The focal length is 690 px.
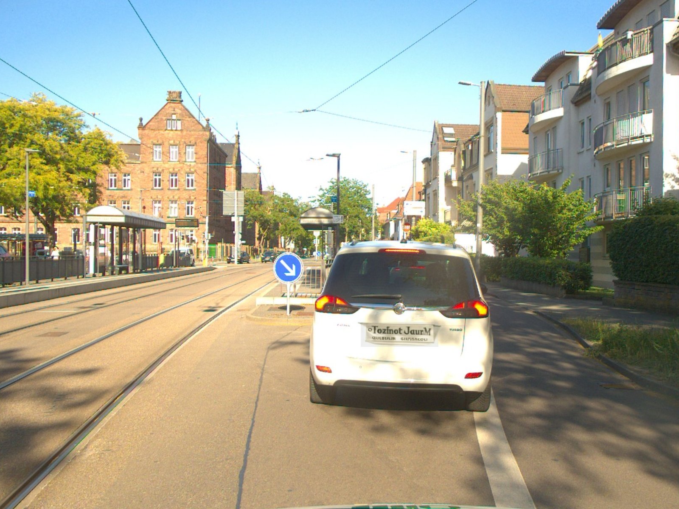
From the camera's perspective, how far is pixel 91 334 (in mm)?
12852

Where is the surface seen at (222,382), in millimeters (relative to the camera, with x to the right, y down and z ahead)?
(-1385, 1441, 8174)

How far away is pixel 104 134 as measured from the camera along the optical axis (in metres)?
57.0

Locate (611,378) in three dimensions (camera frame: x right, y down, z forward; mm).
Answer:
(3590, 1554, 8892)

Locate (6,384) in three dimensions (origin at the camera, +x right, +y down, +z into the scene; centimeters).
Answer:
(-387, 145, 816)

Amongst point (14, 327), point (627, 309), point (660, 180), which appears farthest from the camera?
point (660, 180)

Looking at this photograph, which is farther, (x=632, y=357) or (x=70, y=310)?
(x=70, y=310)

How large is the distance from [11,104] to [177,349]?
1932 inches

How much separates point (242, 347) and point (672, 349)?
635 cm

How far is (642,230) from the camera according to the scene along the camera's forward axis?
17.1 meters

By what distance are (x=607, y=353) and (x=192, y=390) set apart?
6.43 meters

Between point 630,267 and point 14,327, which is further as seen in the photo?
point 630,267

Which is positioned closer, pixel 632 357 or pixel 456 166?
pixel 632 357

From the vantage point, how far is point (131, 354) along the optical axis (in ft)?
33.9

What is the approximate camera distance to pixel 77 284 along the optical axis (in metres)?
25.2

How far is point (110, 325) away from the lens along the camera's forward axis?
14414mm

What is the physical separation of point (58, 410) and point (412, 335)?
3475 mm

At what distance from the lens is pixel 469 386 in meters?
6.14

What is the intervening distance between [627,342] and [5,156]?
168 feet

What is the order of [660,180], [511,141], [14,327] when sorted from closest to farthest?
[14,327] < [660,180] < [511,141]

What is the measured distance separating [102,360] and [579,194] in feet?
75.1

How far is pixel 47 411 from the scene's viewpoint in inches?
266

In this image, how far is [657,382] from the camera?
27.2 feet
